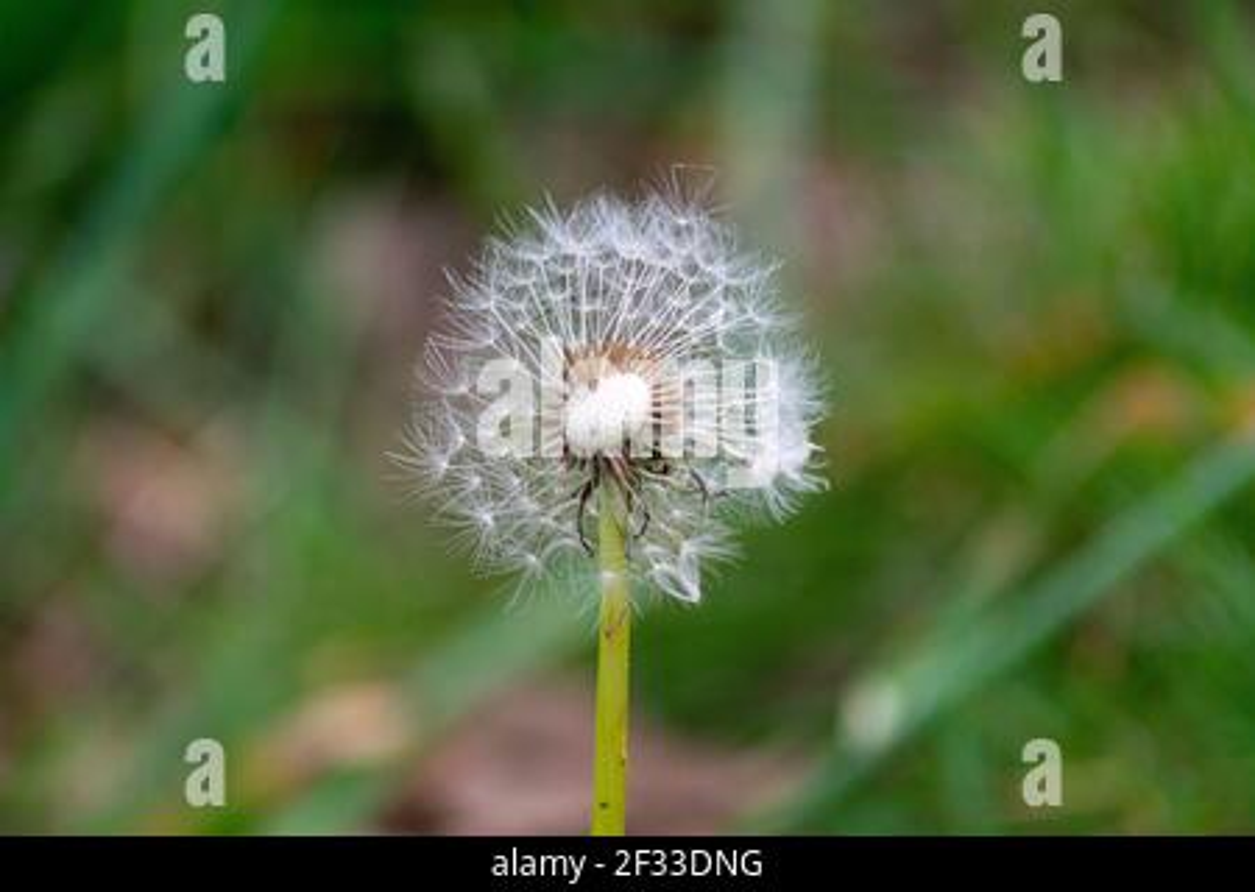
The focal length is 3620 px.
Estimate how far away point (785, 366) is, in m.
0.420
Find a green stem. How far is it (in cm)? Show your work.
Position in the image: (612, 675)
Opposite edges: (609, 834), (612, 489)
Span in pixels = √((612 - 609)² + (834 - 489)²) = 345 px
Physical span ≈ 3.7 cm
Depth = focal length · physical span / span in pixels = 3620 · 3.7 / 345 = 38.8 cm
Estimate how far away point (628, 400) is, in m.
0.393
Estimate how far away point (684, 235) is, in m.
0.435
